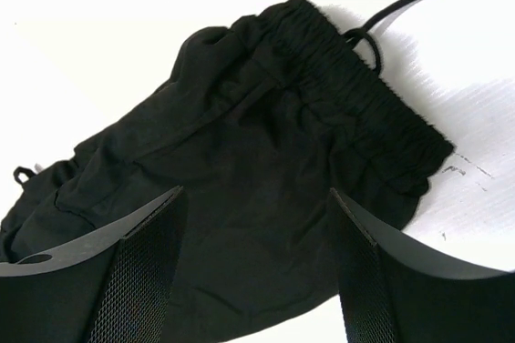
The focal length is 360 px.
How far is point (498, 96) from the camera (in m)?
0.224
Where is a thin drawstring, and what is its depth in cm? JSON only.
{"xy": [358, 34], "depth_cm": 23.8}
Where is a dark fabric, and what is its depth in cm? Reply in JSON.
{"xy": [269, 116], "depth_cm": 24.9}
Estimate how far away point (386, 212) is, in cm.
24.4
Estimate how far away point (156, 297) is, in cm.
11.2
